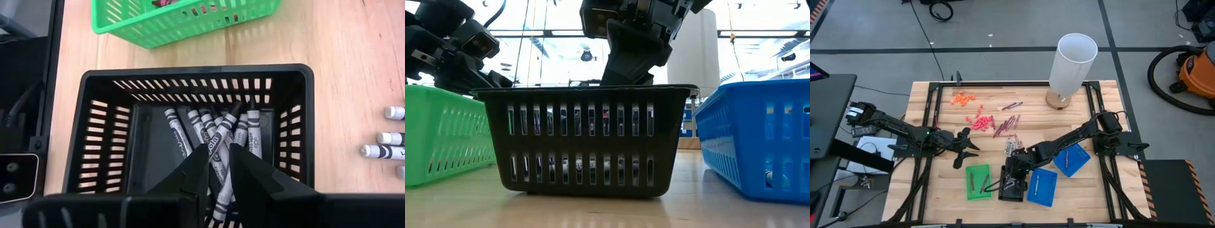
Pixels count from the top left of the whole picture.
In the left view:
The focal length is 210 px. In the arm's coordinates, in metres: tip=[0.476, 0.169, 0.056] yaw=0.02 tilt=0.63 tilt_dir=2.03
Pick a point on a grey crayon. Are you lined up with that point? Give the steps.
Grey crayon: at (216, 159)
Spot straight below the gripper: (236, 152)
Error right in the image ≈ -0.012 m
Error up in the image ≈ -0.005 m
Image right, in the arm's axes = (cos(yaw), sin(yaw)) = (cos(0.02), sin(0.02)) = (1.000, 0.020)
Image up, in the arm's axes = (-sin(yaw), cos(yaw)) = (-0.020, 1.000)
Move = error right · image right + error up · image up = -0.012 · (1.000, 0.020) + (-0.005) · (-0.020, 1.000) = (-0.012, -0.005) m
New position = tip + move = (0.476, 0.169) + (-0.012, -0.005) = (0.464, 0.164) m
Length of the move = √((-0.012)² + (-0.005)²) = 0.013 m
Lined up (within 0.02 m)? 0.013 < 0.02, so yes
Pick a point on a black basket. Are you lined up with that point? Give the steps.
Black basket: at (95, 152)
Spot straight below the gripper: (236, 152)
Error right in the image ≈ -0.102 m
Error up in the image ≈ 0.000 m
Image right, in the arm's axes = (cos(yaw), sin(yaw)) = (cos(0.02), sin(0.02)) = (1.000, 0.020)
Image up, in the arm's axes = (-sin(yaw), cos(yaw)) = (-0.020, 1.000)
Move = error right · image right + error up · image up = -0.102 · (1.000, 0.020) + 0.000 · (-0.020, 1.000) = (-0.102, -0.002) m
New position = tip + move = (0.476, 0.169) + (-0.102, -0.002) = (0.374, 0.167) m
Length of the move = √((-0.102)² + (-0.002)²) = 0.102 m
Lined up (within 0.02 m)? 0.102 ≥ 0.02, so no
